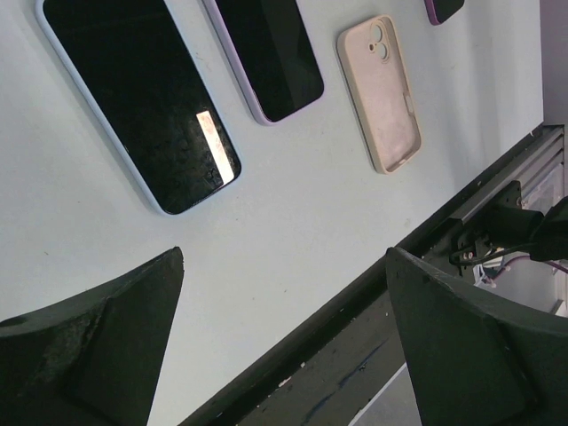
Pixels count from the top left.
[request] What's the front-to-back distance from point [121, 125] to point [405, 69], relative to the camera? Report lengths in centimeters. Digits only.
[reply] 15.7
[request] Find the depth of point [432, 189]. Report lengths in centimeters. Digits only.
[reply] 44.6
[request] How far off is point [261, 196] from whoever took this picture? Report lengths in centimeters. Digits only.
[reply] 29.8
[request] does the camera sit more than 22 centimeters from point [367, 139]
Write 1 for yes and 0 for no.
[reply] 1
